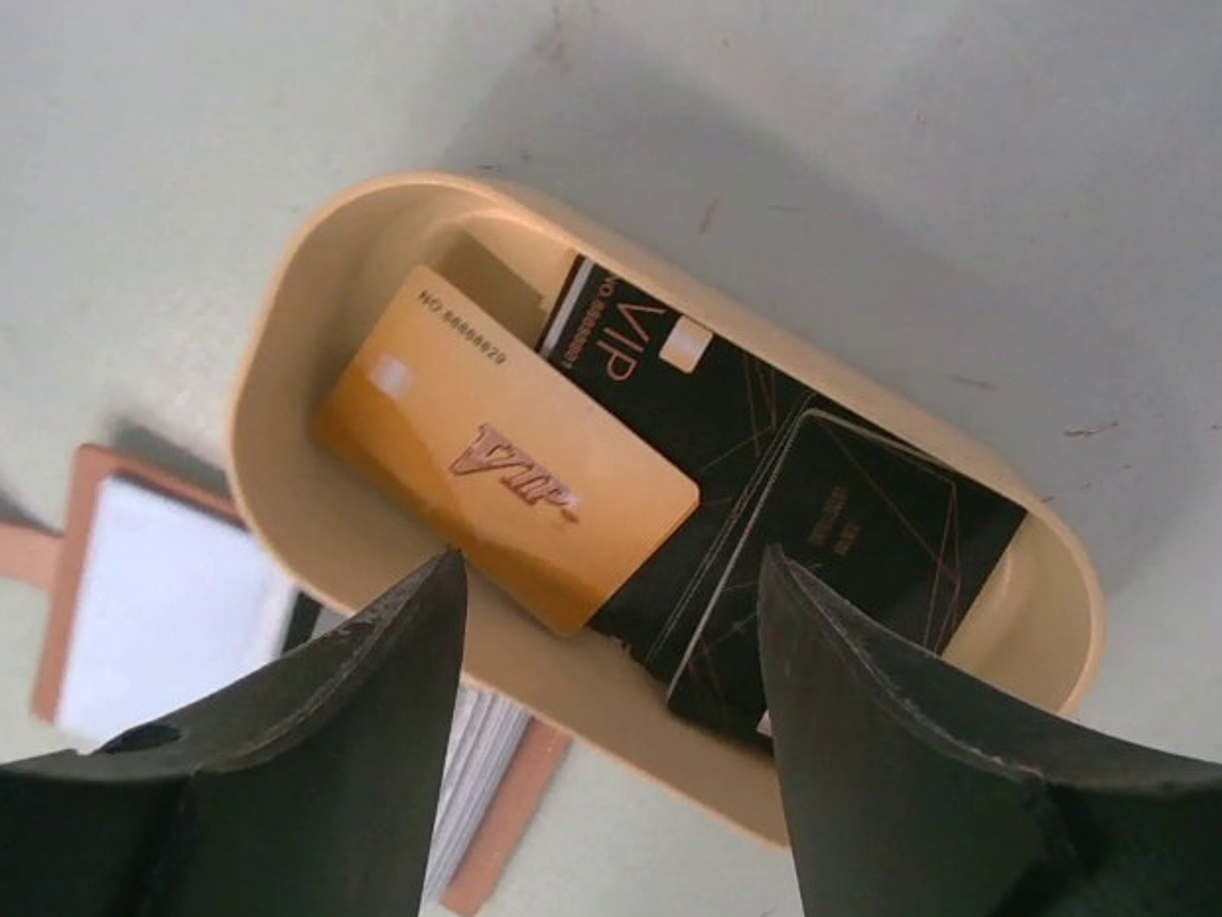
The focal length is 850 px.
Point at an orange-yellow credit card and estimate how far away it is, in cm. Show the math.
Location: (456, 419)
Opposite edges: (362, 343), (636, 566)
Apparent size = sqrt((636 - 362)^2 + (566 - 343)^2) = 353 px
Real size: about 8.5 cm
Distance = focal length * real size / apparent size = 850 * 8.5 / 353 = 20.5 cm
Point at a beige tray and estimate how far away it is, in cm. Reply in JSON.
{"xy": [347, 543], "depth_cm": 20.7}
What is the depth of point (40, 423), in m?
0.246
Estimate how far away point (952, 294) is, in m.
0.195
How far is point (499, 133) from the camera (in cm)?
19.9
